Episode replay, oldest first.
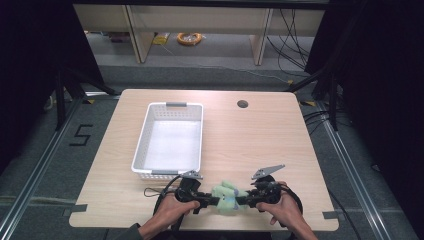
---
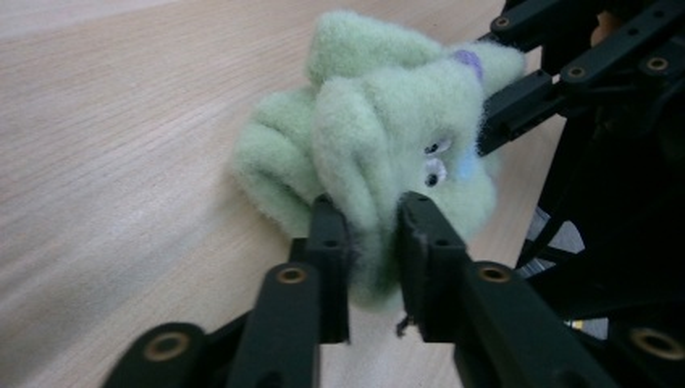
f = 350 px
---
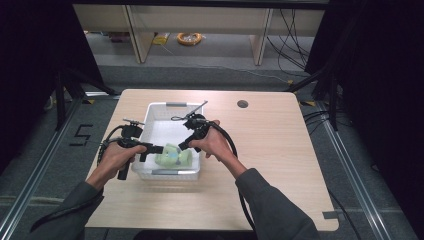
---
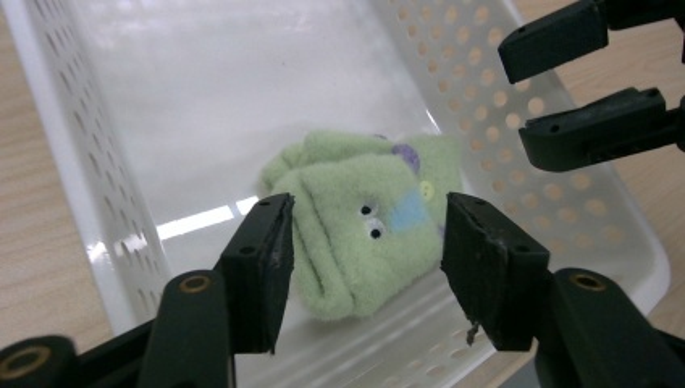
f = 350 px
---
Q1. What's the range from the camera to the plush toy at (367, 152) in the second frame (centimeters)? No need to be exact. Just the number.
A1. 8

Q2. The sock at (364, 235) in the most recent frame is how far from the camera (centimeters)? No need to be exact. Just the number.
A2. 15

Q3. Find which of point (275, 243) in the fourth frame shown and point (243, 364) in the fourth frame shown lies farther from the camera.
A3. point (243, 364) in the fourth frame shown

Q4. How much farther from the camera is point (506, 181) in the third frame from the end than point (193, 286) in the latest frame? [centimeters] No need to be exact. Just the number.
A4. 14

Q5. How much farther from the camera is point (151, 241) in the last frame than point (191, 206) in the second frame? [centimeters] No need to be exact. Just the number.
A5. 5

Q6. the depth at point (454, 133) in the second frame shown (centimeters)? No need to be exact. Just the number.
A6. 10

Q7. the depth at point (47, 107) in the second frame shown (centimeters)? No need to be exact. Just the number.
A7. 10

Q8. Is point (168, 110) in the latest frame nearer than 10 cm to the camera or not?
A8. no

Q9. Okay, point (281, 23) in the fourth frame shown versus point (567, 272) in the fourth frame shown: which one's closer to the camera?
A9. point (567, 272) in the fourth frame shown

